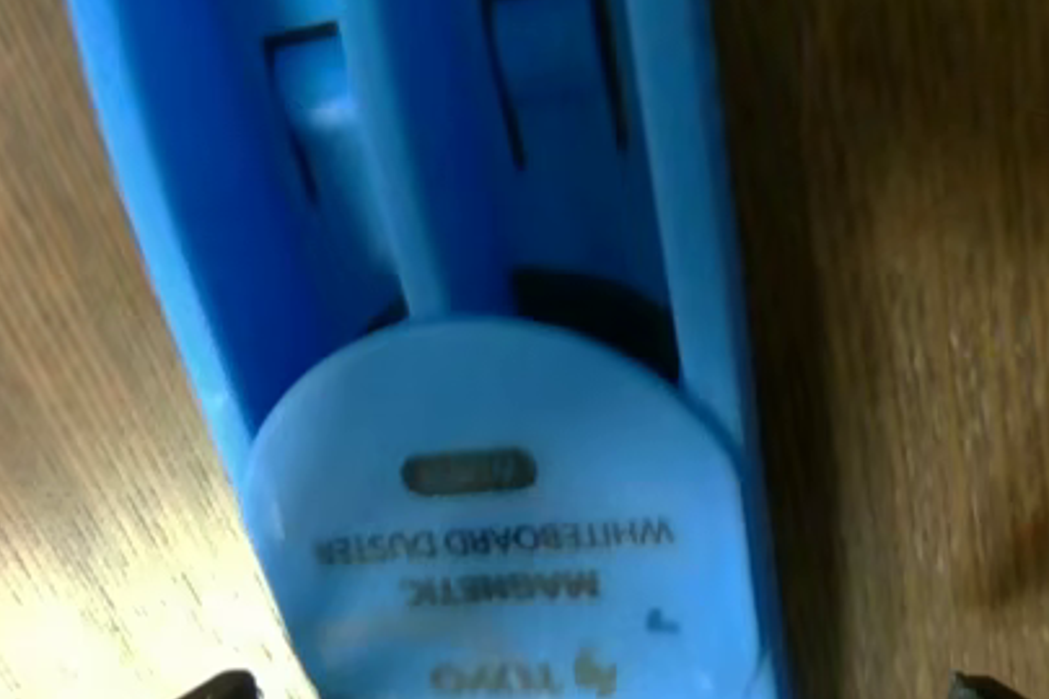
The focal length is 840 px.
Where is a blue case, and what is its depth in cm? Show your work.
Position in the image: (413, 115)
Edge pixels: (213, 432), (748, 370)
Span in pixels = √((748 − 213)² + (432 − 370)²) = 539 px
Actual span ≈ 5.3 cm
Depth = focal length × actual span ÷ span in pixels = 840 × 5.3 ÷ 539 = 8.3 cm
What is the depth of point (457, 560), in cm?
8.1
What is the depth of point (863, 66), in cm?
8.4
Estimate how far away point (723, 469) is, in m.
0.07
